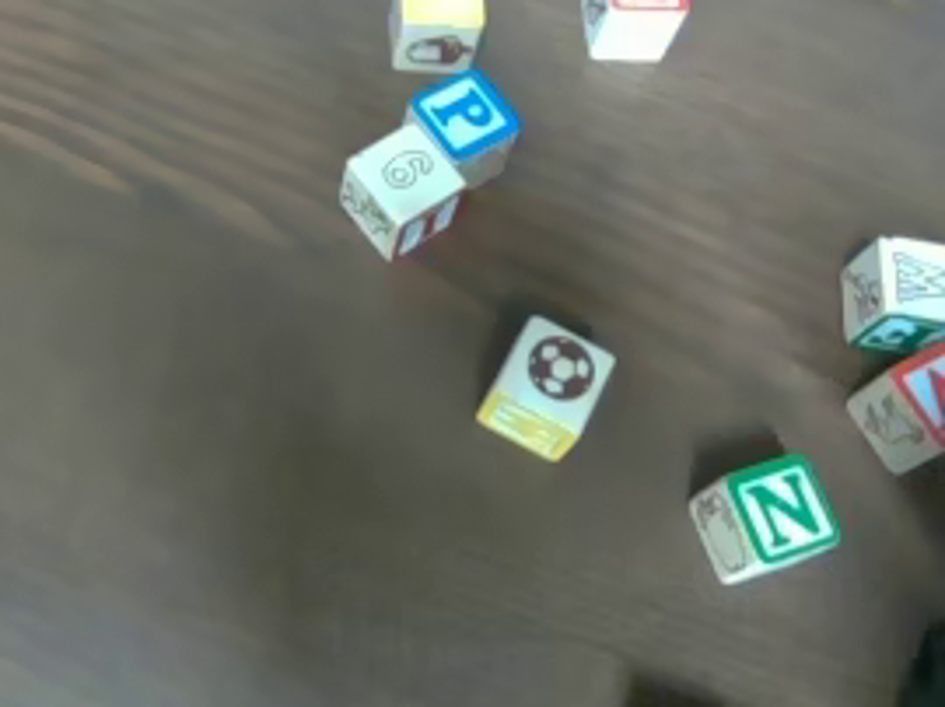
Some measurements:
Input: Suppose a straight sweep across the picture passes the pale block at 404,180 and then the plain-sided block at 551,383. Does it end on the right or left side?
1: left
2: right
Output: 2
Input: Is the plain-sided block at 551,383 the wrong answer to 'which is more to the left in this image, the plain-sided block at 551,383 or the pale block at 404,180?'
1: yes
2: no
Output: 1
